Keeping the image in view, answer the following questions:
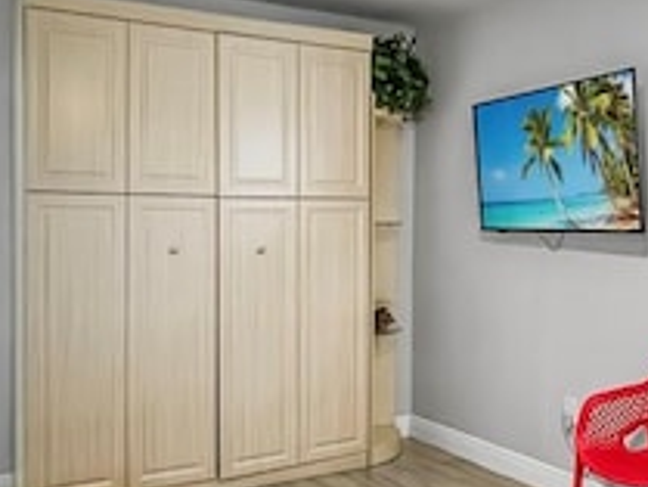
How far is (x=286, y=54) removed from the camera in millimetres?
4268

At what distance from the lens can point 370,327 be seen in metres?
4.57

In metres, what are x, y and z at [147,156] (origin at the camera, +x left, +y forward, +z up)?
(0.79, 3.98, 0.40)

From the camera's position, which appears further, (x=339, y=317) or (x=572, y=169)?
(x=339, y=317)

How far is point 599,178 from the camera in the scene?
364 cm

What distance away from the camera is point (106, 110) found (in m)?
3.88

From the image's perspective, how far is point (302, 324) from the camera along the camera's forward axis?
172 inches

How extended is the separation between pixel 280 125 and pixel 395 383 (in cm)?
175

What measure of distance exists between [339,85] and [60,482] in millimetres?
2295

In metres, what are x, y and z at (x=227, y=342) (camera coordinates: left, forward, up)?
(0.45, 4.19, -0.48)

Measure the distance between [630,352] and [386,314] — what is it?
1557mm

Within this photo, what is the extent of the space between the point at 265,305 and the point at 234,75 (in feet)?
3.69

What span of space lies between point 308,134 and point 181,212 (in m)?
0.77

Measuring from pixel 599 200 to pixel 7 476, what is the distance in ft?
9.79

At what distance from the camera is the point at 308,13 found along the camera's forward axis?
4792mm

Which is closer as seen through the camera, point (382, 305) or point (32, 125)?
point (32, 125)

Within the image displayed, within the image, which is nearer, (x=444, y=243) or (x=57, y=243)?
(x=57, y=243)

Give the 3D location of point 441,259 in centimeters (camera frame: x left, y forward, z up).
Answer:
(-69, 490, -9)

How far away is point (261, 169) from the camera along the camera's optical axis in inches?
167

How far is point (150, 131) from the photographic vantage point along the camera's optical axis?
3.98 m

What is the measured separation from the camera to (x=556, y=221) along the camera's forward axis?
12.8ft
